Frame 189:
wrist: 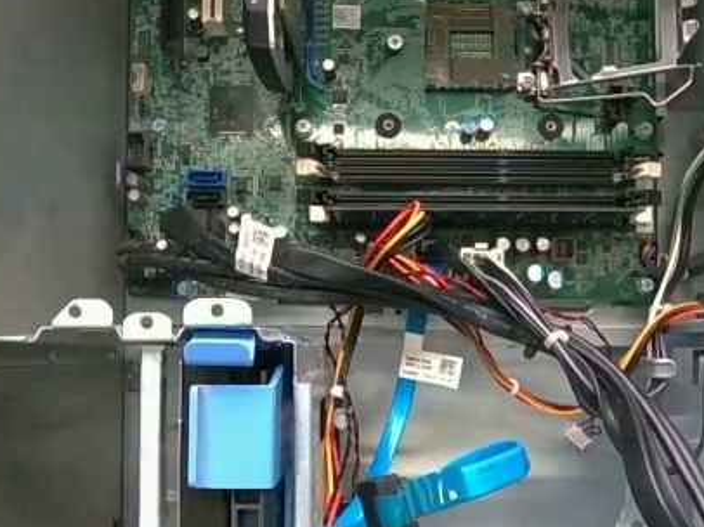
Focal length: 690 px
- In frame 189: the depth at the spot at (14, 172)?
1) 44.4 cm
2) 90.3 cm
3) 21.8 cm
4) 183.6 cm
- 3
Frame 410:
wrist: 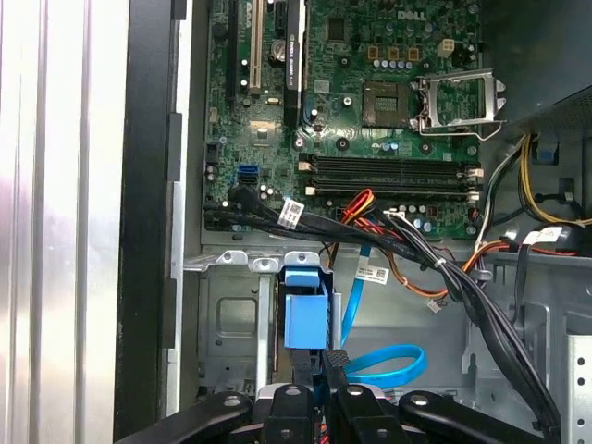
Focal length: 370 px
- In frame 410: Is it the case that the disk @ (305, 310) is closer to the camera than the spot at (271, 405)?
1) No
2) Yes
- 1
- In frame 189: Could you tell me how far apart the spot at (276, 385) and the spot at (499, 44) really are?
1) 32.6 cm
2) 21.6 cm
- 2
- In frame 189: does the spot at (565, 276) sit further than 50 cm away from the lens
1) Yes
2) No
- 2
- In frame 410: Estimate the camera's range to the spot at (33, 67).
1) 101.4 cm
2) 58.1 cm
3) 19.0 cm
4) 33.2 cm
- 4
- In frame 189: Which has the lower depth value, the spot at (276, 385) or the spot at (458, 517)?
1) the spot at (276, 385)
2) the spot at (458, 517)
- 1
